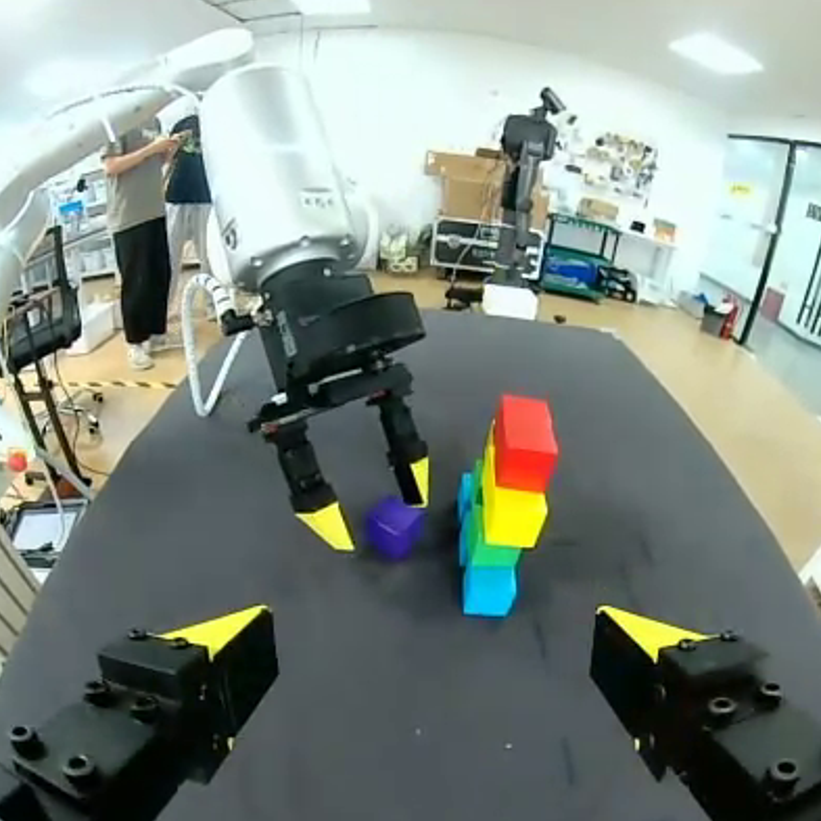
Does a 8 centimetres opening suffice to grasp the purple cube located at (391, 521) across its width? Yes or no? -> Yes
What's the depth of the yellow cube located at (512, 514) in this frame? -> 24.8 centimetres
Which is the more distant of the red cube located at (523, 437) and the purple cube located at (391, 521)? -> The purple cube
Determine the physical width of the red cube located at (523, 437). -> 3.4 centimetres
